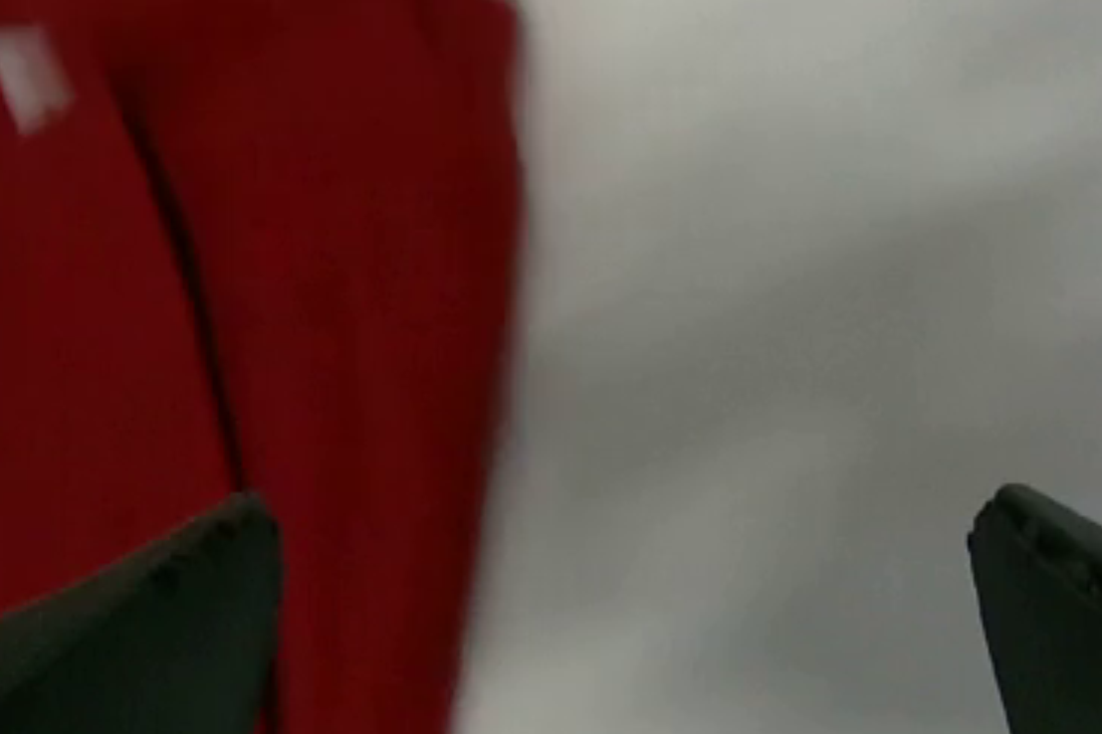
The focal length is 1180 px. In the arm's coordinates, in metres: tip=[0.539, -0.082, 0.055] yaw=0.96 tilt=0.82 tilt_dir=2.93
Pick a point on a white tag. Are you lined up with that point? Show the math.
White tag: at (22, 58)
Where the gripper would land, going straight down: (771, 422)
Error right in the picture ≈ -0.174 m
Error up in the picture ≈ 0.076 m
Picture right, in the arm's axes = (cos(yaw), sin(yaw)) = (cos(0.96), sin(0.96)) = (0.574, 0.819)
Picture up, in the arm's axes = (-sin(yaw), cos(yaw)) = (-0.819, 0.574)
Move = error right · picture right + error up · picture up = -0.174 · (0.574, 0.819) + 0.076 · (-0.819, 0.574) = (-0.162, -0.099) m
Goal = tip + move = (0.539, -0.082) + (-0.162, -0.099) = (0.377, -0.181) m
Distance to move = √((-0.162)² + (-0.099)²) = 0.190 m
Lined up (within 0.02 m)? 0.190 ≥ 0.02, so no
